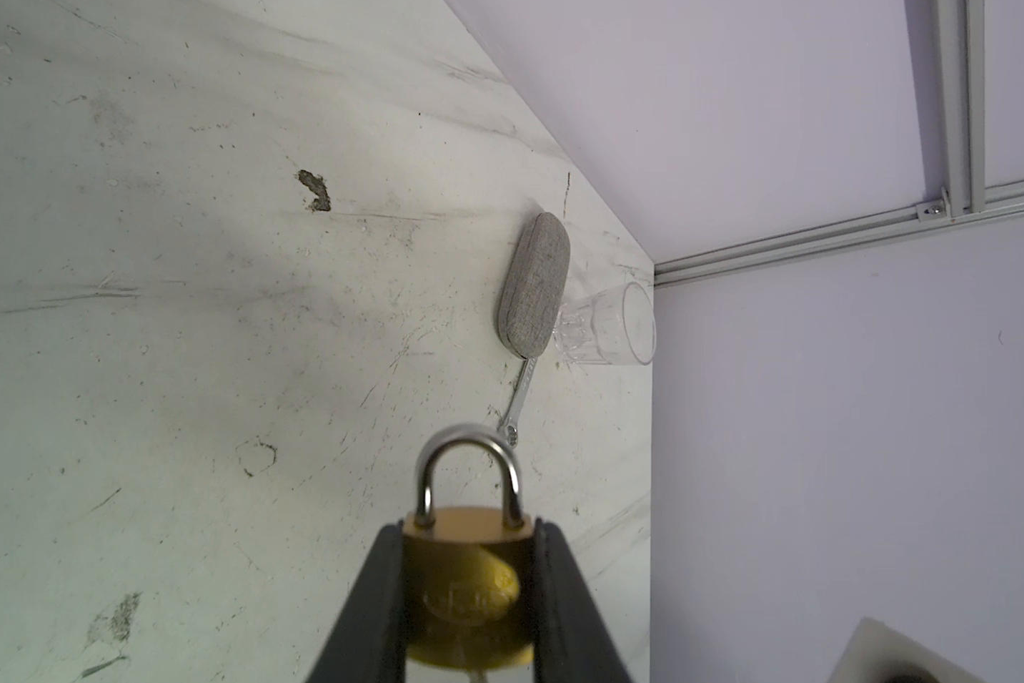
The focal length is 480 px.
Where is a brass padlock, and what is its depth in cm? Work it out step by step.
Pixel: (466, 548)
Opposite edges: (404, 547), (532, 547)
Apparent size = 532 − 404 = 128 px
Real size ≈ 2.2 cm
Depth = focal length × real size ÷ apparent size = 480 × 2.2 ÷ 128 = 8.2 cm
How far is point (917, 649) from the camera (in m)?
0.120
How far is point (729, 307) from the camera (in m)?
0.771
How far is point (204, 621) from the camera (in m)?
0.250
